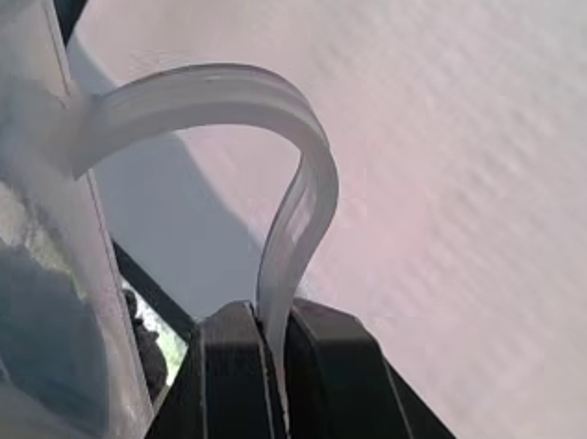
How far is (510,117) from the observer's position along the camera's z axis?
31.2 centimetres

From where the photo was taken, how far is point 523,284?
1.039 feet

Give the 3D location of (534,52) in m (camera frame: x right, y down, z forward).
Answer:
(0.092, -0.064, 0.306)

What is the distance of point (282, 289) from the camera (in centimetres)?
8.8

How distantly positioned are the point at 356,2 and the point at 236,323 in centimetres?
27.7

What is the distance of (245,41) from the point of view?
36.5cm

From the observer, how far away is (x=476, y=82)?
0.316 m

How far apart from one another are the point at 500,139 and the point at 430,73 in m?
0.041

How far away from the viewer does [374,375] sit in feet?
0.245

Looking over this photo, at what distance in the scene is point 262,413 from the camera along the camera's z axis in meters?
0.069

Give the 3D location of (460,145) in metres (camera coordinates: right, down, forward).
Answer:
(0.068, -0.030, 0.322)

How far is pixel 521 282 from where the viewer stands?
0.317m

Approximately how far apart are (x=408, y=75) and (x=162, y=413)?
0.278 m

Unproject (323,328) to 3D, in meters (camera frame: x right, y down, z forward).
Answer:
(0.003, 0.012, 0.081)

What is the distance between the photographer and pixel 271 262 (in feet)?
0.287
